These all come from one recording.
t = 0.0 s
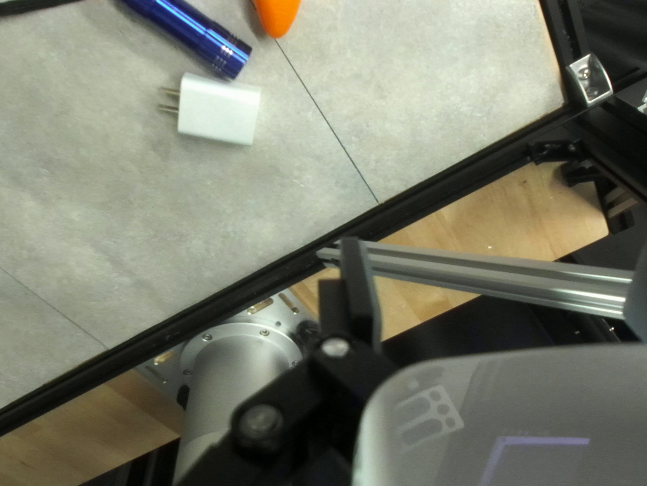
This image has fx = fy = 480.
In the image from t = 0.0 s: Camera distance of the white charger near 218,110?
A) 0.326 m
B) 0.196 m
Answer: A) 0.326 m
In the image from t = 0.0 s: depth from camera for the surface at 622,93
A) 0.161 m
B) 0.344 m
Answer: B) 0.344 m
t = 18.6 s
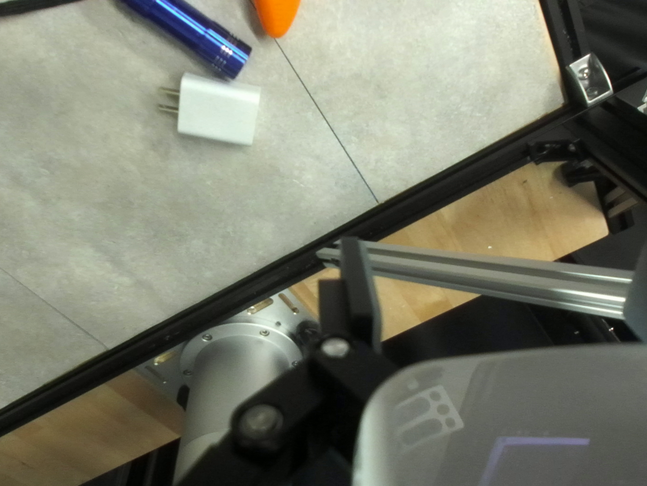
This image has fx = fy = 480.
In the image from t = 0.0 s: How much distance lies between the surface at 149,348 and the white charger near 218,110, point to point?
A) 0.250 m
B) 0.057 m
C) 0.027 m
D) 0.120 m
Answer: A) 0.250 m
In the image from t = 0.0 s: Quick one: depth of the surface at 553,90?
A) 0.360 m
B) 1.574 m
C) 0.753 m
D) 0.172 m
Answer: A) 0.360 m
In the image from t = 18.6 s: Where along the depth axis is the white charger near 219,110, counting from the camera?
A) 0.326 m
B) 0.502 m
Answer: A) 0.326 m
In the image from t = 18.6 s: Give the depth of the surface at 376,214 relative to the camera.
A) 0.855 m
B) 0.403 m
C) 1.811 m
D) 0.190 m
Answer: B) 0.403 m
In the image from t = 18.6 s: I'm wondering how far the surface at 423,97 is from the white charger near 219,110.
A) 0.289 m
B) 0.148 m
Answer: B) 0.148 m
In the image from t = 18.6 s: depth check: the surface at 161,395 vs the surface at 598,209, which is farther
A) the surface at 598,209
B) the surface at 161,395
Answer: B) the surface at 161,395
